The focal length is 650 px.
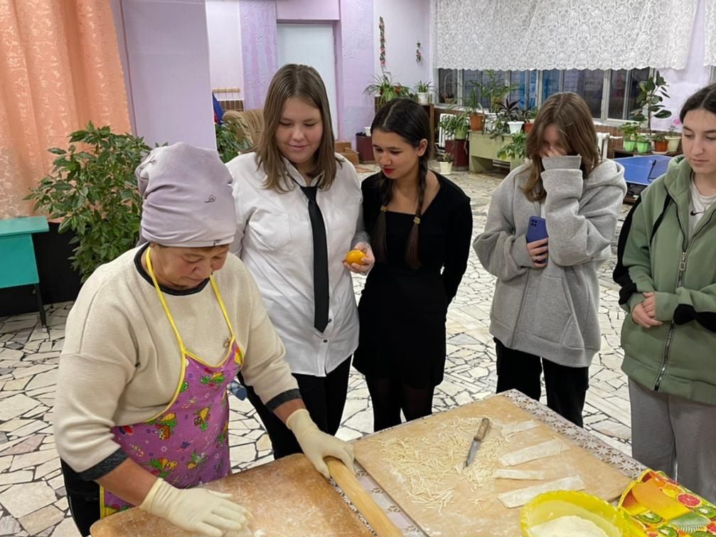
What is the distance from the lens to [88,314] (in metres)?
1.19

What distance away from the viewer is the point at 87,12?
403 centimetres

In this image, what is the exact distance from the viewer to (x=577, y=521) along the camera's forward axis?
3.88 feet

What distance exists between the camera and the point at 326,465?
4.43ft

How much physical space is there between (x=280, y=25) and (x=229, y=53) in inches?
44.3

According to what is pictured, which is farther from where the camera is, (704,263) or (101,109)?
(101,109)

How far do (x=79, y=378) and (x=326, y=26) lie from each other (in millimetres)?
10597

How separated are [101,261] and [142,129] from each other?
93 centimetres

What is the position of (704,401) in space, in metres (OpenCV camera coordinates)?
(0.93, 0.36, 1.69)

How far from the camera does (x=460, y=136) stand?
10.2m

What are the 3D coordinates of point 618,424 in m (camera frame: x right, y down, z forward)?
(1.22, 0.73, 2.99)

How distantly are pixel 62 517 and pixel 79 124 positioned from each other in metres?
2.76

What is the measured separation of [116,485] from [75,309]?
330mm

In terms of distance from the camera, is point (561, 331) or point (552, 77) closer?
point (561, 331)

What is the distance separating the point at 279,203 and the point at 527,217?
33.9 inches

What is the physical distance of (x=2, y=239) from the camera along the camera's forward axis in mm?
4102

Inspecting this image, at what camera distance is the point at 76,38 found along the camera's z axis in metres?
4.22

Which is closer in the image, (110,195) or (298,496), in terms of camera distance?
(298,496)

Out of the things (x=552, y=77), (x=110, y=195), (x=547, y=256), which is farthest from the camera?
(x=552, y=77)

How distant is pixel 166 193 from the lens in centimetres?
118

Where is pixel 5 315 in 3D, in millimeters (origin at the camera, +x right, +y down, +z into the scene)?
(-2478, 331, 4705)

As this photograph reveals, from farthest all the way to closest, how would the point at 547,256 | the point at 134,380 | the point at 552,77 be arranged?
the point at 552,77, the point at 547,256, the point at 134,380

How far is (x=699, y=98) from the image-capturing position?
1.67 meters
